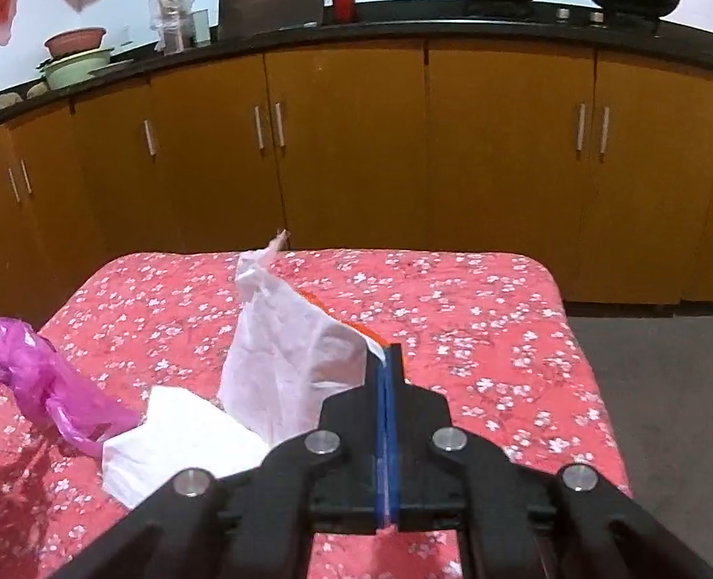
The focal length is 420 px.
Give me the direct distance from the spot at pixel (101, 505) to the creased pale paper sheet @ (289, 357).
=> 20.8 cm
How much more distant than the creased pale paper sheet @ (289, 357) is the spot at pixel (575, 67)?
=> 58.0 cm
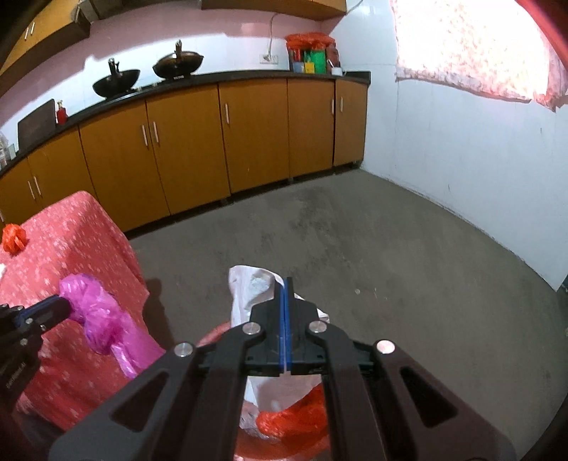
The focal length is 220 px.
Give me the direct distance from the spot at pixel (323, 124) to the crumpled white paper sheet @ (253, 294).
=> 149.8 cm
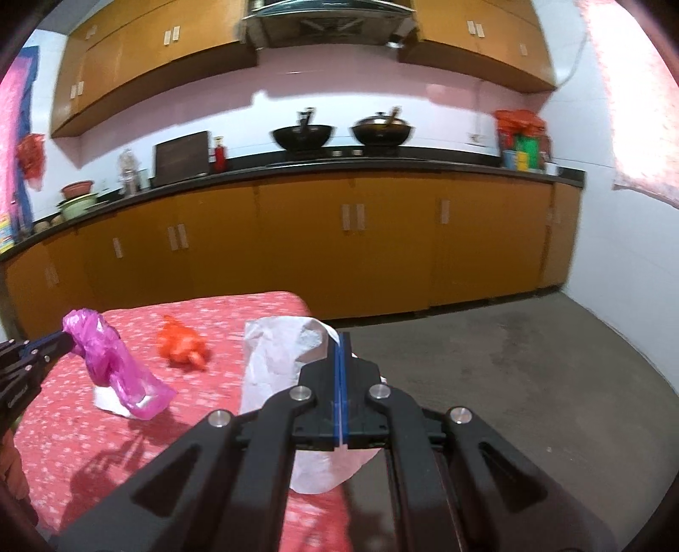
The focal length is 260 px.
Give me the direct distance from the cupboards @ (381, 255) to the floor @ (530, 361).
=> 86.1 cm
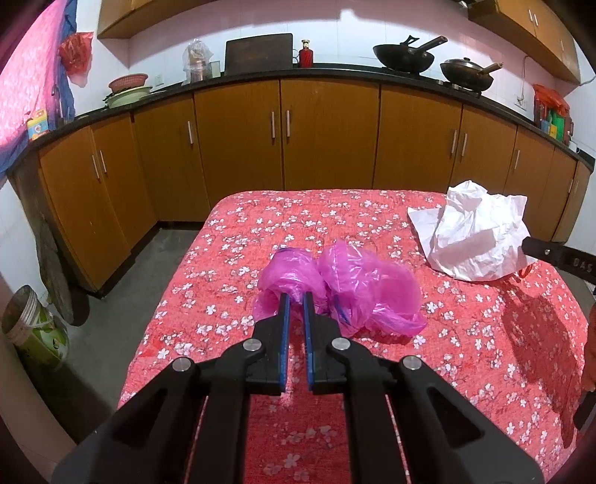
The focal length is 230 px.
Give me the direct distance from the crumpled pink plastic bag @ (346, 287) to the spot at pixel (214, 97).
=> 96.7 cm
